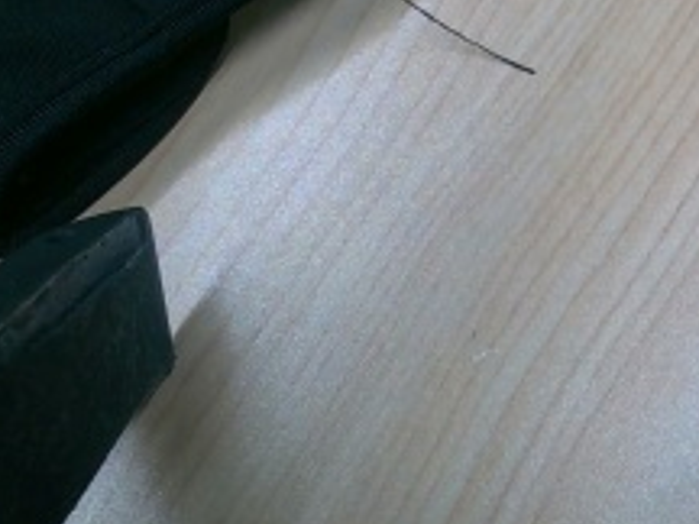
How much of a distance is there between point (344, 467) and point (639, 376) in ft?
0.134

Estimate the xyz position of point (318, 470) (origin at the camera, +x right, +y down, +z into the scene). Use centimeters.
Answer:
(-0.4, 2.7, 9.3)

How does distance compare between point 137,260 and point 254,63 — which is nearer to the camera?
point 137,260

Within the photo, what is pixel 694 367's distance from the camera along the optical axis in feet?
0.294

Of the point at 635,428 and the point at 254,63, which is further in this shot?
the point at 254,63

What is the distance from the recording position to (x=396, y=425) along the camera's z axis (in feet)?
0.306

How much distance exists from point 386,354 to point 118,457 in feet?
0.121

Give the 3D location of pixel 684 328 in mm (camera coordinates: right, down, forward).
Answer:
(46, 9, 92)

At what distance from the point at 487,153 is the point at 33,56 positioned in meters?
0.066

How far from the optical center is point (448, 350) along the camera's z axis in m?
0.096

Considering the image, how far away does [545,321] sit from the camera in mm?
95

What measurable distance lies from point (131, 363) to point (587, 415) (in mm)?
56

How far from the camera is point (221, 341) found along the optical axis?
10.1cm

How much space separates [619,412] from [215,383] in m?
0.054

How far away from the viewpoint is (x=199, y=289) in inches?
4.10

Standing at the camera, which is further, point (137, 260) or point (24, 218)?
point (24, 218)

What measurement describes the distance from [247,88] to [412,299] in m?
0.045

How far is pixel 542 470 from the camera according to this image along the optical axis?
8.8 cm

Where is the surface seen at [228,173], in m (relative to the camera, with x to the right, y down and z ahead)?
(-0.018, -0.014, 0.111)

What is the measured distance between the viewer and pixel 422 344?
97 mm

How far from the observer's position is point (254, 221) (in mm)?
107
